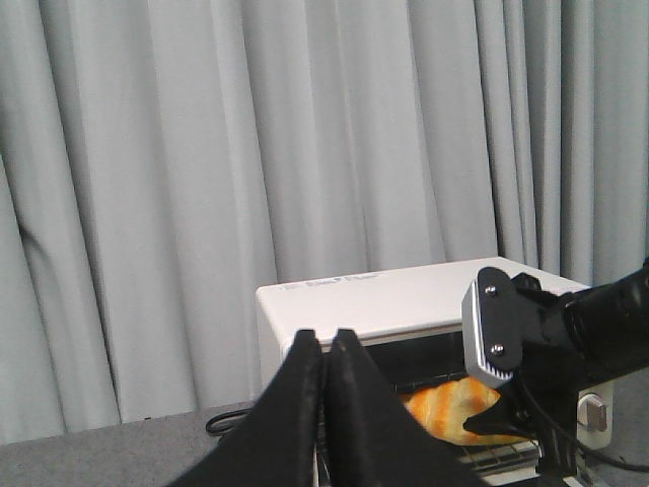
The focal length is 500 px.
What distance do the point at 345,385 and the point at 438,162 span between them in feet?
2.554

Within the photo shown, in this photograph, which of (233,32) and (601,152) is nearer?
(233,32)

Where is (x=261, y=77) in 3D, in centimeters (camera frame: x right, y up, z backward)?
(-9.3, 21.2, -72.8)

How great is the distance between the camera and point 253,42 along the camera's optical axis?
2.350 feet

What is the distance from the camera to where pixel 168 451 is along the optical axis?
639mm

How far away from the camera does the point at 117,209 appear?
26.50 inches

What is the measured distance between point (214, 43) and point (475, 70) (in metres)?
0.408

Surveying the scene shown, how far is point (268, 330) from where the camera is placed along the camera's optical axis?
527mm

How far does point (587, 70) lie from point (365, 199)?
43.5 cm

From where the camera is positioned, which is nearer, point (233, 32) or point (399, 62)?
point (233, 32)

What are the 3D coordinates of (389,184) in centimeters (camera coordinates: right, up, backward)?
(10.1, 6.1, -77.4)

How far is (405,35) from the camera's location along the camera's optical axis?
0.726 metres

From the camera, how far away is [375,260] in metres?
0.807

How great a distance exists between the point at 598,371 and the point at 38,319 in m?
0.664

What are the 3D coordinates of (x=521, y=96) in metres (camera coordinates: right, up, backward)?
(0.320, 0.206, -0.820)

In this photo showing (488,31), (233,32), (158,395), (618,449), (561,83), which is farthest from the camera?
(561,83)

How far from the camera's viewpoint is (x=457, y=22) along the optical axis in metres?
0.797

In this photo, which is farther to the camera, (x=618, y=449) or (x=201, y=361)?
(x=201, y=361)

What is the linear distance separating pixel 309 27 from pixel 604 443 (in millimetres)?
634

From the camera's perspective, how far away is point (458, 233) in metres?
0.854

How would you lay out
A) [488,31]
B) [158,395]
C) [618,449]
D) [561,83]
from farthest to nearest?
1. [561,83]
2. [488,31]
3. [158,395]
4. [618,449]

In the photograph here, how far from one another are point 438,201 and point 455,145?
0.314 feet

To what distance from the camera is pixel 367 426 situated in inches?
2.89
